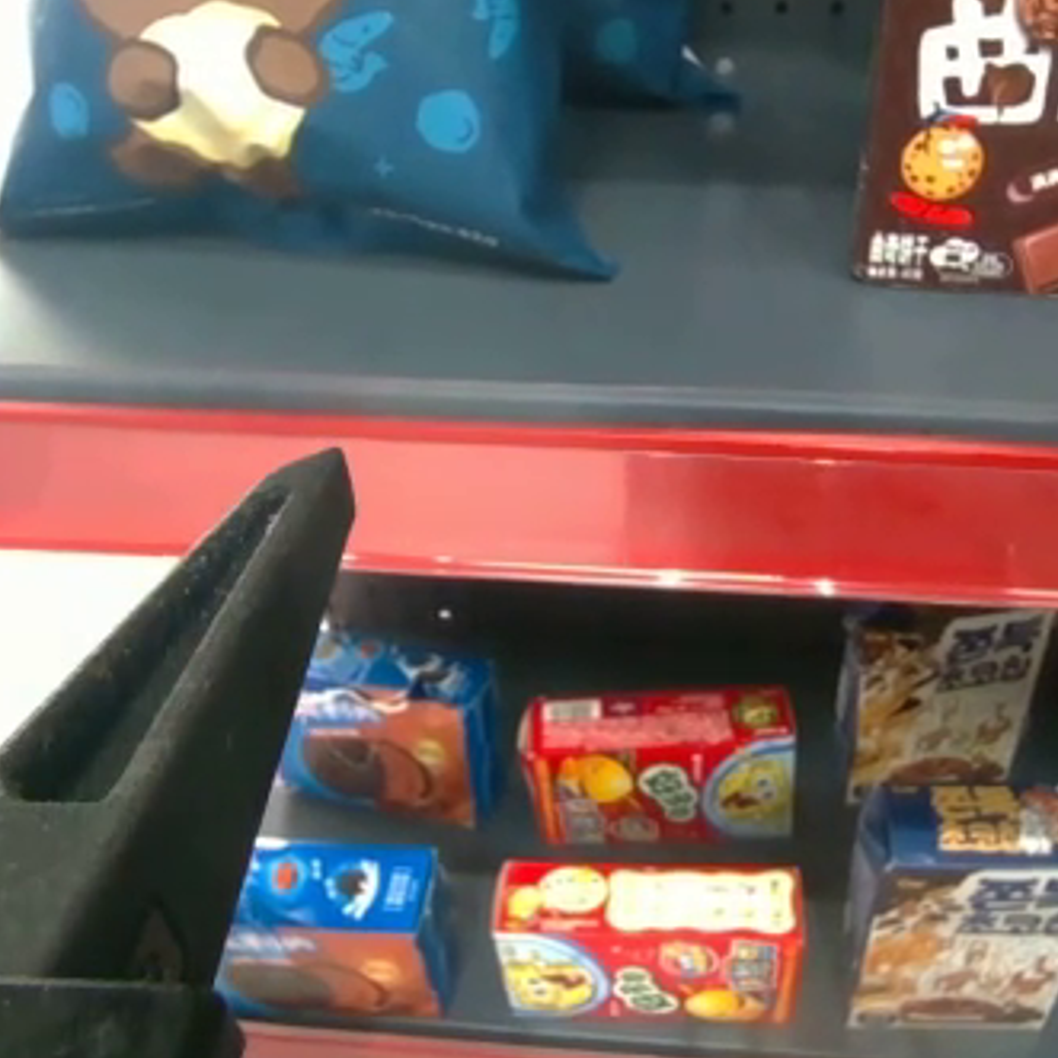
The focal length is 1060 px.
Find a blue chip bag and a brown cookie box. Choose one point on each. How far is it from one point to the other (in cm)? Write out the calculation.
Blue chip bag: pixel (295, 107), depth ≈ 27.1 cm
Brown cookie box: pixel (1053, 68), depth ≈ 25.9 cm
Offset in the image plane ≈ 19.2 cm
Depth offset = 27.1 - 25.9 = 1.2 cm
Straight-line distance = sqrt(offset in the image plane^2 + depth offset^2) = sqrt(19.2^2 + 1.2^2) = 19.2 cm
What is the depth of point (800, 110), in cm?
40.5
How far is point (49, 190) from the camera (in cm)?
30.4
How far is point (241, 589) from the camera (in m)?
0.10
